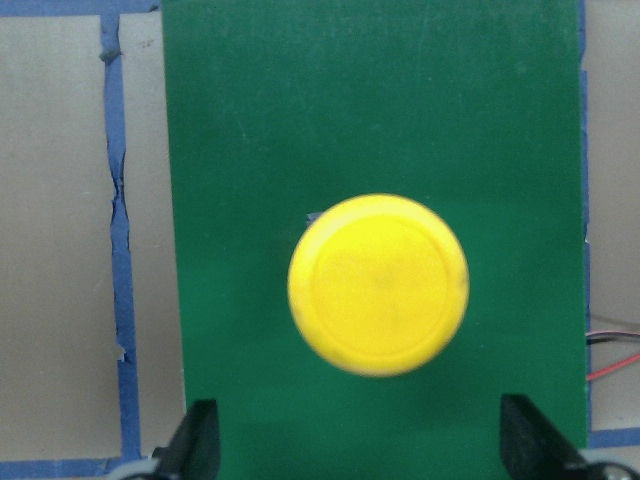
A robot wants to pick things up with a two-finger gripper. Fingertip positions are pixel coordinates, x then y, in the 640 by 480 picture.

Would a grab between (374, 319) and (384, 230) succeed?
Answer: No

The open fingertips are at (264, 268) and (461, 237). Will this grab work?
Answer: Yes

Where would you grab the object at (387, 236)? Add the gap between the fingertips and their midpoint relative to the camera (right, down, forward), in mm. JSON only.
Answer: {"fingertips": [[295, 359], [436, 191]], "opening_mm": 74, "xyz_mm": [15, 12, 158]}

